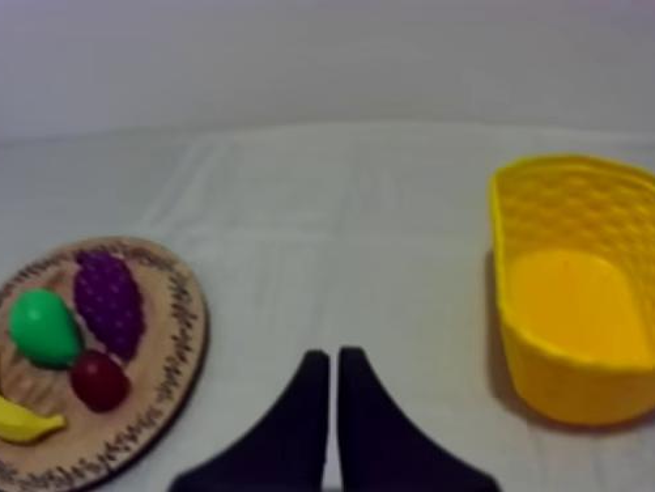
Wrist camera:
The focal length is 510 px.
viewer distance to pixel 536,306	42.0 cm
straight-line distance pixel 20,304 to pixel 466,285	41.4 cm
pixel 186,353 to pixel 35,399 straight line	15.8 cm
dist pixel 536,306 to pixel 126,306	36.2 cm
range to pixel 35,399	39.3 cm
